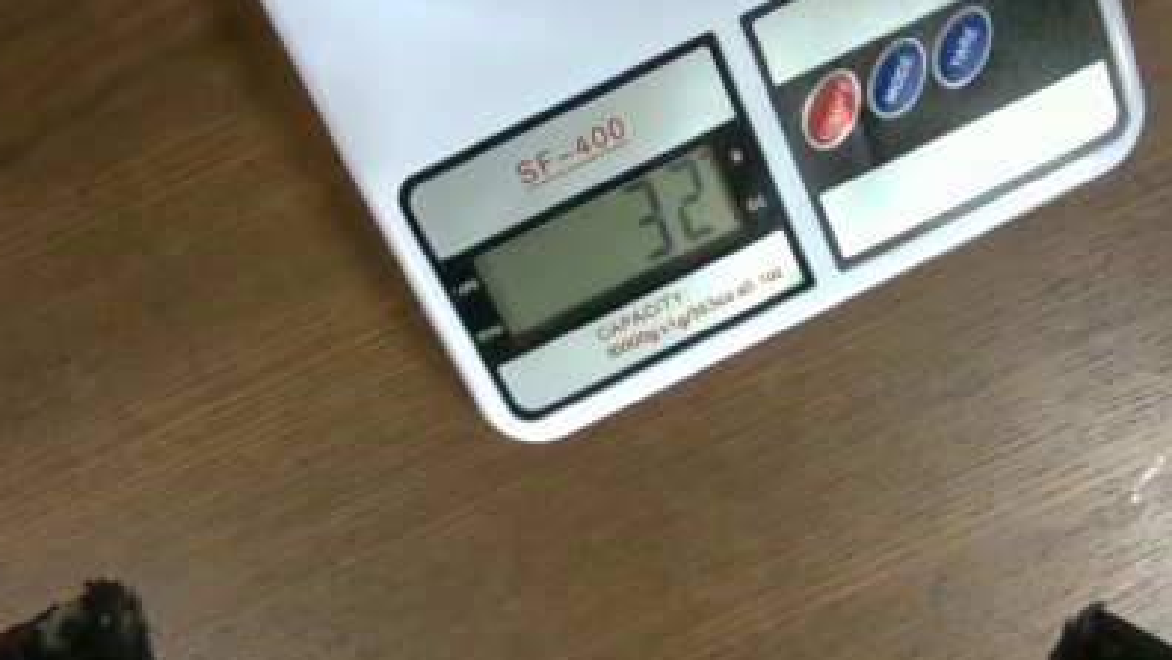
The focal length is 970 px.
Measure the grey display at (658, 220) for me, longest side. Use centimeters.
5.1 cm

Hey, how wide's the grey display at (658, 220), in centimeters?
1.7 cm

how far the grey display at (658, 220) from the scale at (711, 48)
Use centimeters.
3.4 cm

